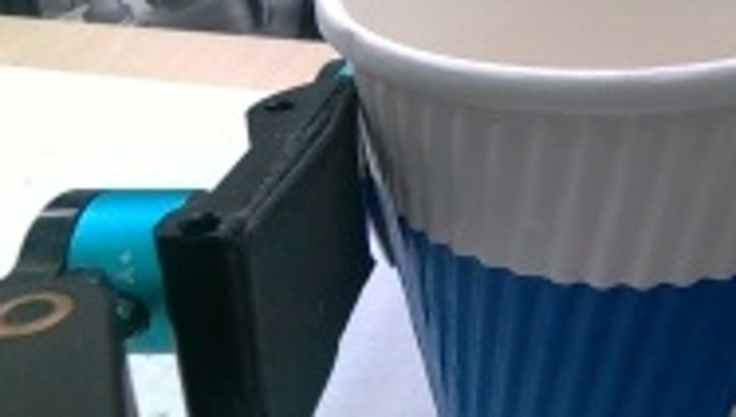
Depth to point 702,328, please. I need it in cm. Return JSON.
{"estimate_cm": 8.0}
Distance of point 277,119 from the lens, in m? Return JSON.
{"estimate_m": 0.095}
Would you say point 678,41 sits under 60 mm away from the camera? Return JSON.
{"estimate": false}
